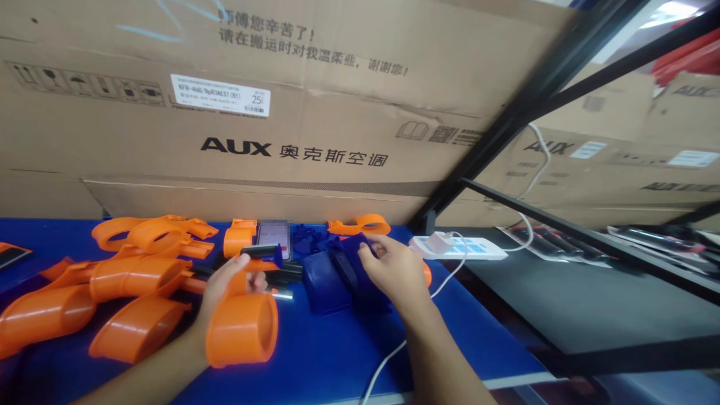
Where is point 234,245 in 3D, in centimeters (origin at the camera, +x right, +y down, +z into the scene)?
(-23.3, 10.9, 29.9)

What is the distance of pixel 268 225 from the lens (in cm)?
46.2

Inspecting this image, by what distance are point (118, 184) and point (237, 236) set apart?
304 millimetres

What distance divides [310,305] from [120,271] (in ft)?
1.017

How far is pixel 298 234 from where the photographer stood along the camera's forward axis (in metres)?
0.448

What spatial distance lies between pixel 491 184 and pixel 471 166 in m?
0.138

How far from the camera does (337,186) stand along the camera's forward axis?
45.5 centimetres

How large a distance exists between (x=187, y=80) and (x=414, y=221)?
66.2 centimetres

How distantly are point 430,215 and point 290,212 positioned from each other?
1.317ft

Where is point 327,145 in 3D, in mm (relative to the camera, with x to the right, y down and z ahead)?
(-64, -154, 365)

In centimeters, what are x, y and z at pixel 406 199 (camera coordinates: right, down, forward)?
(11.9, -1.3, 56.5)

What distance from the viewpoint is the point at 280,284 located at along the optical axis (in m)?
0.318

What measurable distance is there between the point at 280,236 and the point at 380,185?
0.313 metres

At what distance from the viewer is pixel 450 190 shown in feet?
1.845

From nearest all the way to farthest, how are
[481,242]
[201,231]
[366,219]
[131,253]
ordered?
[131,253] < [201,231] < [366,219] < [481,242]

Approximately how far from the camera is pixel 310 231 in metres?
0.471

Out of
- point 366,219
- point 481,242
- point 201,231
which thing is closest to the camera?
point 201,231

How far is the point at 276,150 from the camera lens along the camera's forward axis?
33.5 cm

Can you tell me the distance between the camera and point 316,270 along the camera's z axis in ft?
1.181

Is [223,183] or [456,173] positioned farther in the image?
[456,173]

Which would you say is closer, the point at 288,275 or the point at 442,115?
the point at 288,275

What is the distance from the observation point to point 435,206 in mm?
598

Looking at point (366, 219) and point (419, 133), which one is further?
point (366, 219)
